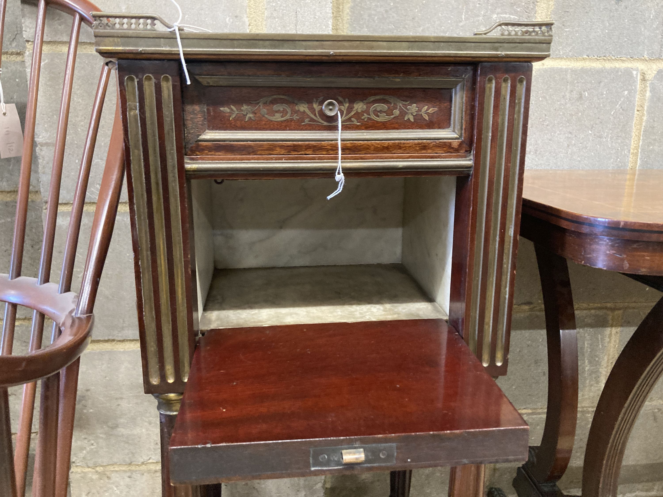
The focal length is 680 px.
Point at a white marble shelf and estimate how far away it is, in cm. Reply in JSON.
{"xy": [313, 295], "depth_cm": 77.7}
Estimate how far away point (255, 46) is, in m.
0.55
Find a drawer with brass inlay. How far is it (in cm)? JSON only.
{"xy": [310, 136], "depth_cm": 58.5}
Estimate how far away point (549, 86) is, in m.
0.90
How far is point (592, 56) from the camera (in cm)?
89.6
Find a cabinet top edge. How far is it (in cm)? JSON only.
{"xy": [318, 46], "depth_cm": 55.2}
